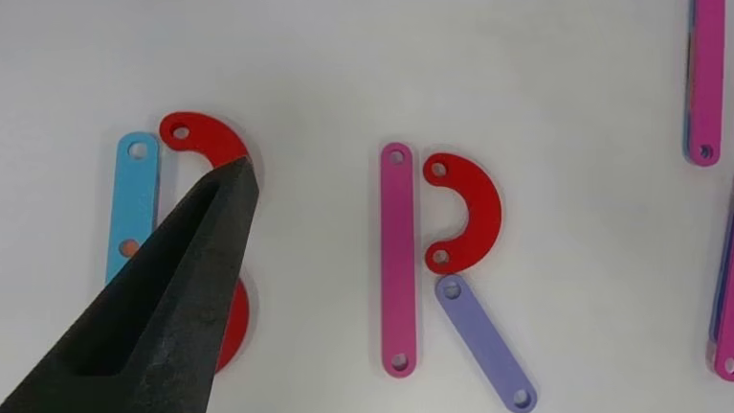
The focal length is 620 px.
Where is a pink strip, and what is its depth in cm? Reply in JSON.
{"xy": [398, 255], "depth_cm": 34.3}
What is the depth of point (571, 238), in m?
0.367
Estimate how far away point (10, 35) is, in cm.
33.2
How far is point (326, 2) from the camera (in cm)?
36.7
